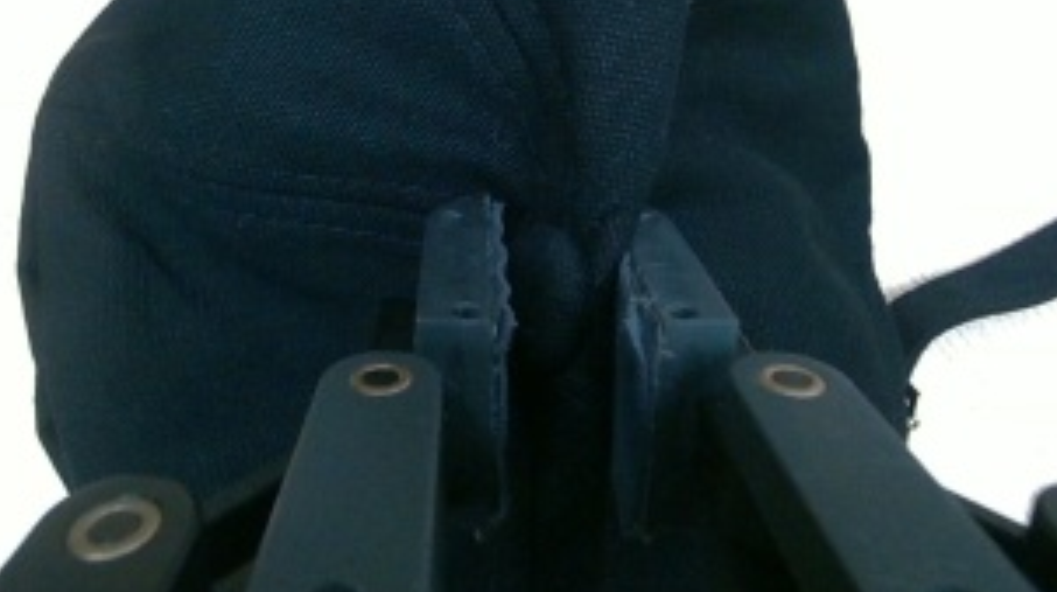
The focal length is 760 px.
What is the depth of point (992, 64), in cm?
19.7
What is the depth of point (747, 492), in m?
0.063
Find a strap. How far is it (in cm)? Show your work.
Location: (1016, 264)
Edges: (993, 253), (1020, 310)
Size in the image = √((1020 − 993)² + (310 − 253)²) = 63 px
Physical size ≈ 1.6 cm
Distance = focal length × physical size / size in the image = 760 × 1.6 / 63 = 19.3 cm
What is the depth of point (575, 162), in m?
0.096
